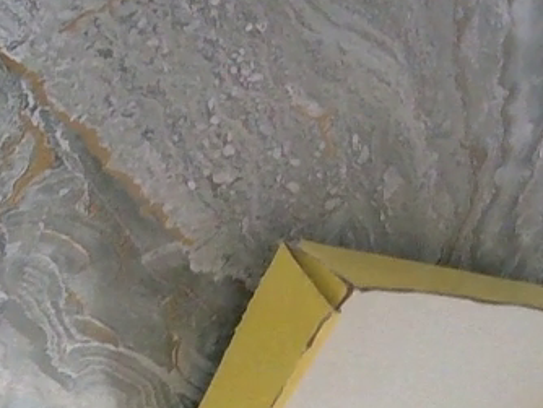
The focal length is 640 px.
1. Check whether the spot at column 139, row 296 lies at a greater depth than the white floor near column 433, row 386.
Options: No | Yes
No
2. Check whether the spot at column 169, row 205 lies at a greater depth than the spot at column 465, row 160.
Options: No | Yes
No
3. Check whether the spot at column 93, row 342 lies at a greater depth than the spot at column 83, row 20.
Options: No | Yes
Yes
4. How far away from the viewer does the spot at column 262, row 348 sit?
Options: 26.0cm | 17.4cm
17.4cm
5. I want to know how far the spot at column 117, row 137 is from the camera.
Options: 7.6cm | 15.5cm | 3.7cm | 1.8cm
15.5cm
